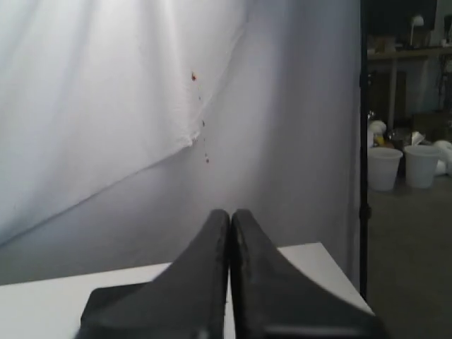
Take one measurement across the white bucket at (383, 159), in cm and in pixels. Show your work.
Physical span: about 38.4 cm
Edge pixels: (385, 147), (385, 190)
Span in the image = 190 - 147 = 43 px
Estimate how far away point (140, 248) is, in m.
1.065
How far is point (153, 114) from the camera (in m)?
0.948
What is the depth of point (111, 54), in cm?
89.3
